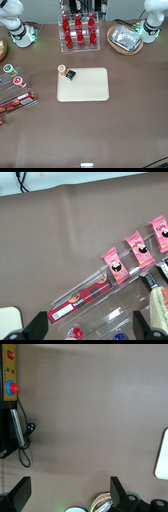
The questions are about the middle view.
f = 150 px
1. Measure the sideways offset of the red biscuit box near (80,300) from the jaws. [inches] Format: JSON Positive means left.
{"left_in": 2.2}
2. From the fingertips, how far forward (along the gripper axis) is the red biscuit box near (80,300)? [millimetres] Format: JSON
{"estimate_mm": 302}
